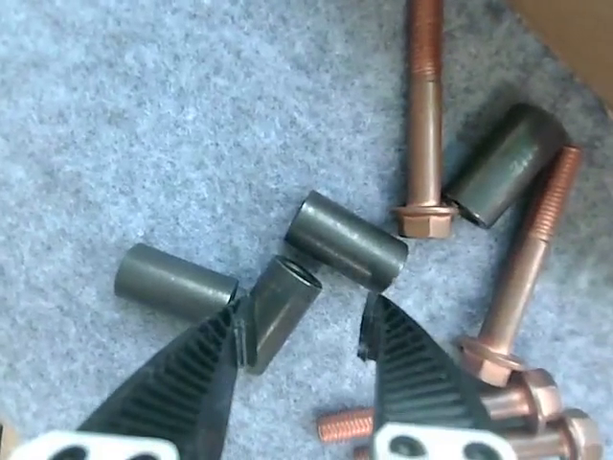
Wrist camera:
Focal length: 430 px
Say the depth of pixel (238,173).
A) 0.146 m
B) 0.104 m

A

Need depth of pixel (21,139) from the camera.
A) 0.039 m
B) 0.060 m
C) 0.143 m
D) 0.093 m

C

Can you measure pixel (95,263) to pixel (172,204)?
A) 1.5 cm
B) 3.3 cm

B

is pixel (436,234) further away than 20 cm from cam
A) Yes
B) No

B

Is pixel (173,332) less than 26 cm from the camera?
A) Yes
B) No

A

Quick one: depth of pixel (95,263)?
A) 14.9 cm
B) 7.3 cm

A

